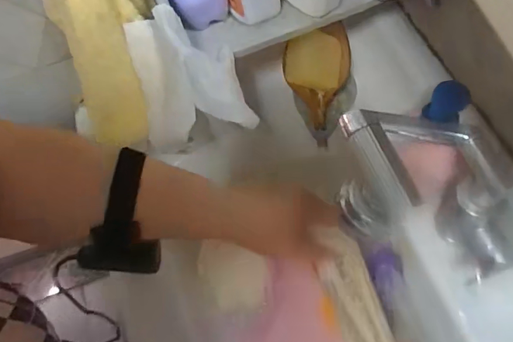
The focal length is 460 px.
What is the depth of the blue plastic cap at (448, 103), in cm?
44.0
